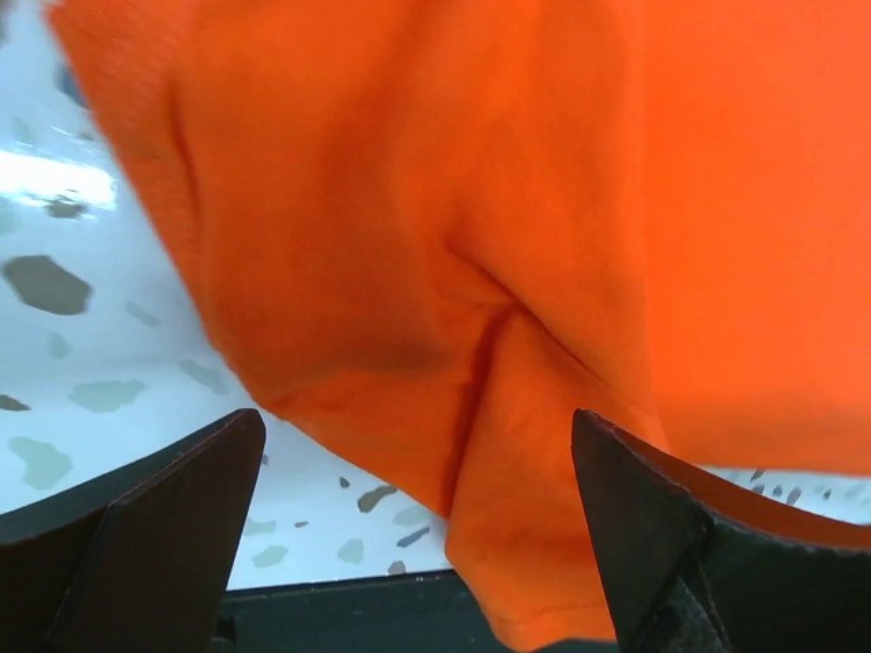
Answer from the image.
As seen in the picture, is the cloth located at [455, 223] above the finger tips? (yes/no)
yes
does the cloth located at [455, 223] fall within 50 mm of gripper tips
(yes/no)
no
